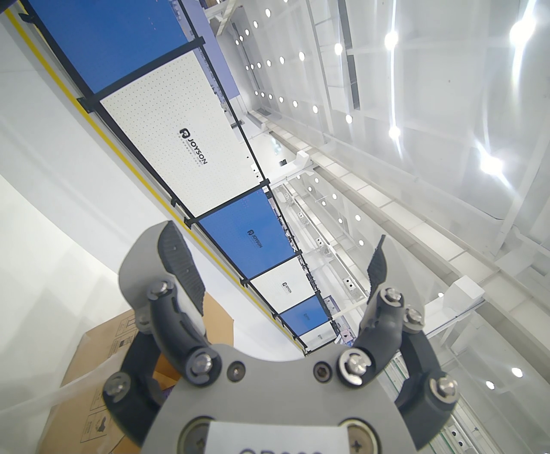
### Find the distance between the point at x=366, y=164 and the point at x=222, y=234. (in meters) Answer in JSON.
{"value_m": 10.74}

### what depth is the point at x=366, y=164 at
(in meters) Answer in JSON.
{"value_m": 11.33}

### Camera distance of the point at x=77, y=118? (in meters) Answer in JSON.
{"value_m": 1.50}

### Relative to the camera, is the point at x=222, y=234 nearer than the point at x=124, y=323? Answer in JSON.
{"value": false}

### Estimate how far from the lens the point at x=391, y=70 is. (in meters) Answer in JSON.
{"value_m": 7.73}

### Does the point at x=396, y=150 lie farther from the camera than the point at x=271, y=201? Answer in JSON.
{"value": true}

### How far off is the point at x=271, y=201 from the point at x=124, y=323? (in meters) Answer in JSON.
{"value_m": 2.55}

